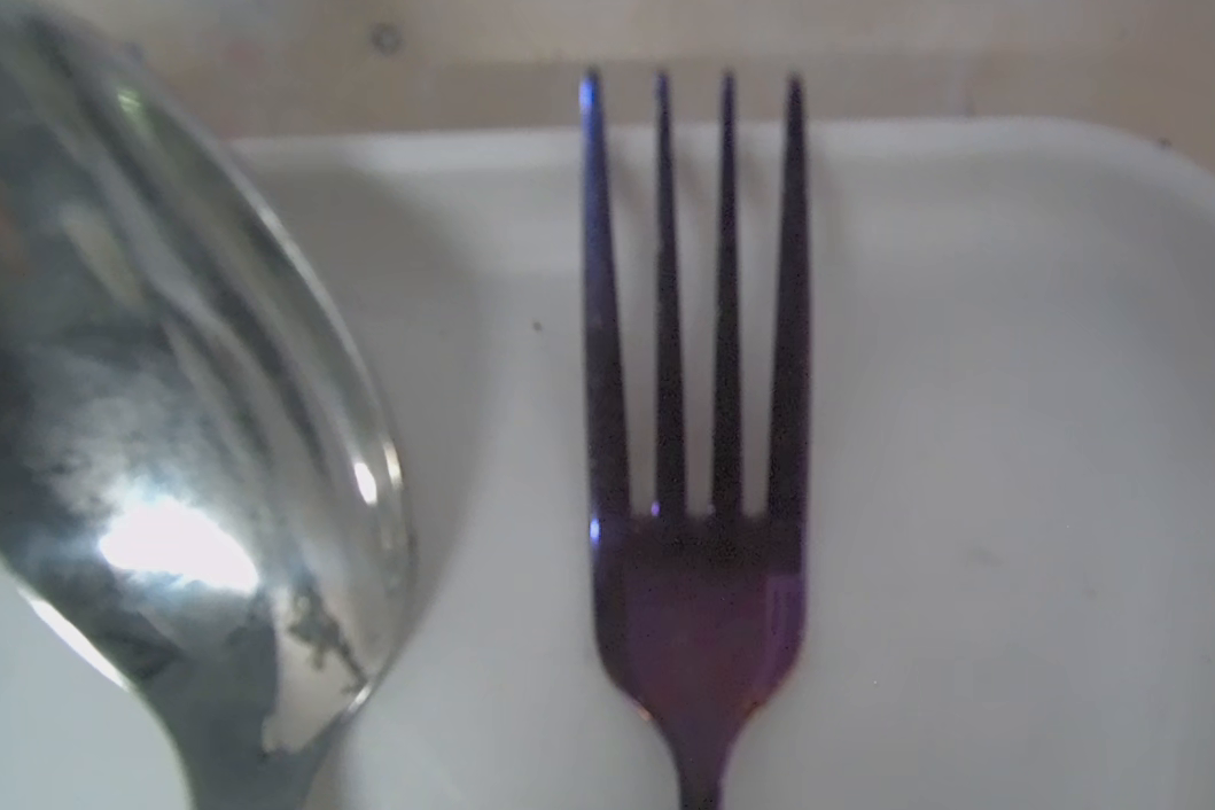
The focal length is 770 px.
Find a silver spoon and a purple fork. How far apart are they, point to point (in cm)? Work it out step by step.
Silver spoon: at (133, 403), depth ≈ 7.2 cm
Purple fork: at (696, 606), depth ≈ 8.2 cm
Gap in the image plane ≈ 5.6 cm
Depth gap = 8.2 − 7.2 = 1.0 cm
Total distance = √(gap in the image plane² + depth gap²) = √(5.6² + 1.0²) = 5.7 cm
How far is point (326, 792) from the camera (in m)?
0.087
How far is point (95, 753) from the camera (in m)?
0.086
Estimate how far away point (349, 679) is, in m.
0.080
